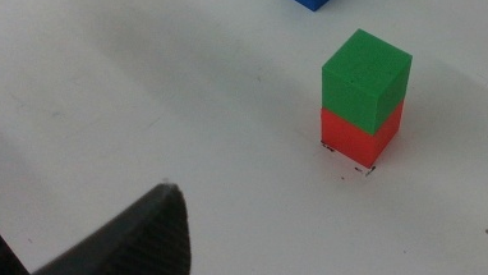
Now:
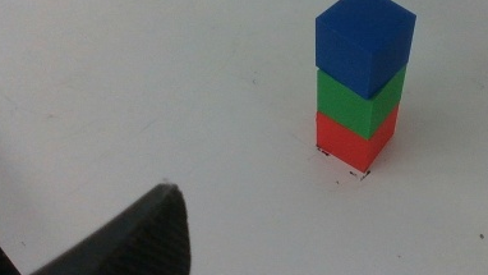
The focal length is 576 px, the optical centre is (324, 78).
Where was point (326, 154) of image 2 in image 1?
[331, 150]
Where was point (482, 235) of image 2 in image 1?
[487, 231]
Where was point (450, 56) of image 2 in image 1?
[455, 53]
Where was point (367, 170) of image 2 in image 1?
[372, 166]
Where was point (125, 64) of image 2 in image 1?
[131, 61]
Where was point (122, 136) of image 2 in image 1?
[127, 133]
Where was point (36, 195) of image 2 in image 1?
[43, 191]
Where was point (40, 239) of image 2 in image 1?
[47, 236]
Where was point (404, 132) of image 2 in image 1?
[409, 128]
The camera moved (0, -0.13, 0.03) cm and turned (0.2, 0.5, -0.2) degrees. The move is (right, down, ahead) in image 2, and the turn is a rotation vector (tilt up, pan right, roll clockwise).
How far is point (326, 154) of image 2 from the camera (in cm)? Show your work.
In image 1: (331, 150)
Lens distortion: small
Corrected for the turn = (331, 150) rotated by (-0.2, -0.5, 0.2) degrees = (326, 152)
Parallax in y = 152 - 154 = -2 px, too small to triangulate
Depth: about 50.0 cm
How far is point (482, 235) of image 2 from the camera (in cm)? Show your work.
In image 1: (487, 231)
Lens distortion: small
Corrected for the turn = (487, 231) rotated by (-0.2, -0.5, 0.2) degrees = (481, 233)
Parallax in y = 233 - 235 = -2 px, too small to triangulate
Depth: about 45.9 cm
